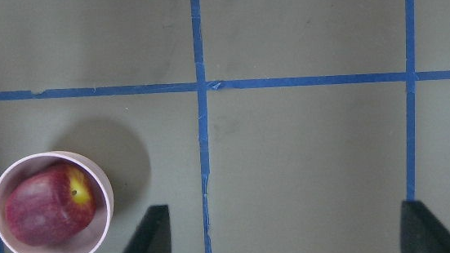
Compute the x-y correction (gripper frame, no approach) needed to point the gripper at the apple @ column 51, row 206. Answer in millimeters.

left by 210 millimeters, down by 89 millimeters

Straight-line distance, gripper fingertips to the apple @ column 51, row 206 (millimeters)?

approximately 299 millimeters

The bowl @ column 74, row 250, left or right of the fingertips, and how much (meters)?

left by 0.201 meters

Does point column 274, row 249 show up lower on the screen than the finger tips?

yes

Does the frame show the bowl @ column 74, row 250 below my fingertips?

yes

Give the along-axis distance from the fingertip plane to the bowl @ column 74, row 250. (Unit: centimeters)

approximately 21.6 centimeters

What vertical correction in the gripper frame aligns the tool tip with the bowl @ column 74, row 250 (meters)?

down by 0.148 meters

